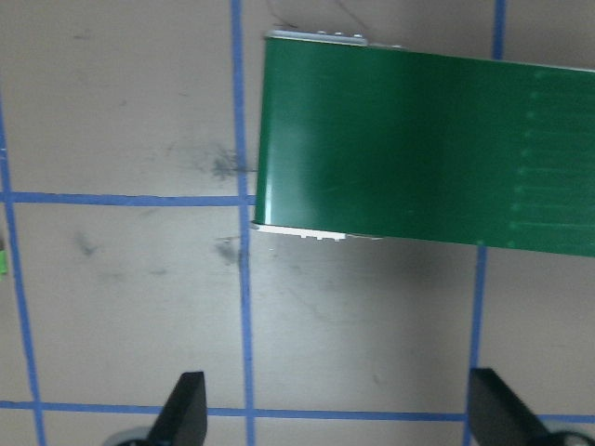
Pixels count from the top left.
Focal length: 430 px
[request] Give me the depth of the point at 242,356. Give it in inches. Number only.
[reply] 18.3
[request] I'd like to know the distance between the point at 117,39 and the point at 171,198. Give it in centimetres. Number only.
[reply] 15.8
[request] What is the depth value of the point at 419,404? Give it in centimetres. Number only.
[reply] 47.1
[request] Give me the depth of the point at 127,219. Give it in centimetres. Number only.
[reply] 44.0
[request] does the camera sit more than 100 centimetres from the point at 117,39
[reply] nope
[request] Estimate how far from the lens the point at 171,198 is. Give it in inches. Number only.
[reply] 17.1
